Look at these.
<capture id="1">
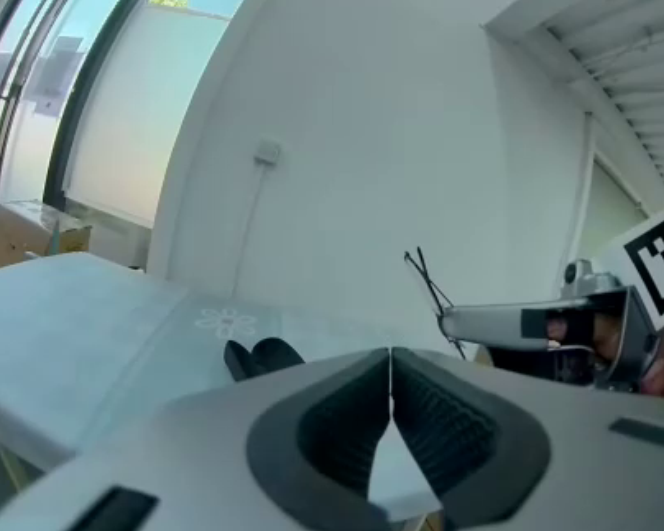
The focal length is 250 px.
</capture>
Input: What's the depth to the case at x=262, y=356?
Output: I'd say 0.519 meters.
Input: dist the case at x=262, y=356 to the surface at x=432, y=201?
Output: roughly 0.933 meters
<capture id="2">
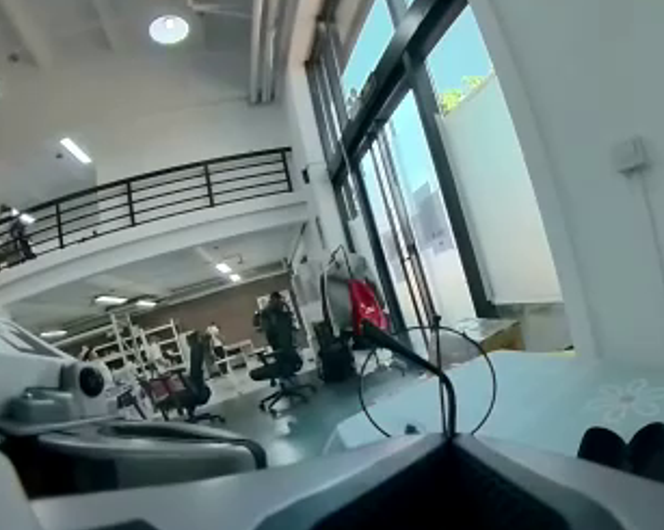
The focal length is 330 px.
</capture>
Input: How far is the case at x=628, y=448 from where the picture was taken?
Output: Somewhere near 0.277 meters.
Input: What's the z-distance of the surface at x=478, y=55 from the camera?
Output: The surface at x=478, y=55 sits about 1.514 meters away.
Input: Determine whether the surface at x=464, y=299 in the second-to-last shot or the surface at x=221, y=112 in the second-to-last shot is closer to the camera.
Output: It looks like the surface at x=221, y=112 in the second-to-last shot is nearer.
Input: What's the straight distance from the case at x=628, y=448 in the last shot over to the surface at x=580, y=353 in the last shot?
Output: It's about 0.766 meters.
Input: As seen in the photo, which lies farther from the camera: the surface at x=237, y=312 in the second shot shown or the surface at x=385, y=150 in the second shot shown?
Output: The surface at x=237, y=312 in the second shot shown is deeper.
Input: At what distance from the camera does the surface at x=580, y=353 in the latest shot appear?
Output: 0.882 meters.
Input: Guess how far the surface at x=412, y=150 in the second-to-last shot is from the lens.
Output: Its depth is about 0.979 meters.
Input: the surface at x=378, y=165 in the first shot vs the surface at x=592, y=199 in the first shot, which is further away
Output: I think the surface at x=592, y=199 in the first shot.
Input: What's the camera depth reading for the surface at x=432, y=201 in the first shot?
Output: Maybe 1.042 meters.
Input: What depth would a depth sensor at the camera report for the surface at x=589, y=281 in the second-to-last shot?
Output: Its depth is about 0.120 meters.
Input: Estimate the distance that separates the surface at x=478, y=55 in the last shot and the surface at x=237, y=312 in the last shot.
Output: 4.659 meters
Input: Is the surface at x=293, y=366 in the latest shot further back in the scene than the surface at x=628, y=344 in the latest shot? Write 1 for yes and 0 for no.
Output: 1
